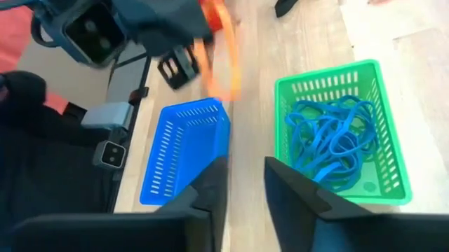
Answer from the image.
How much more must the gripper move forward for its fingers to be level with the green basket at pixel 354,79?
In the gripper's forward direction, the gap from the tips to the green basket at pixel 354,79 measures 0.173 meters.
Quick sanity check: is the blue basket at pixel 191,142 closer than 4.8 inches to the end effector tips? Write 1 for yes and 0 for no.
0
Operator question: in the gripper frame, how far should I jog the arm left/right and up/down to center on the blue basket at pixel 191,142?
To line the gripper up with the blue basket at pixel 191,142 in its own frame, it should move 0.068 meters left and 0.104 meters down.
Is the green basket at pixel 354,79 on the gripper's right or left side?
The green basket at pixel 354,79 is positioned to the gripper's right.
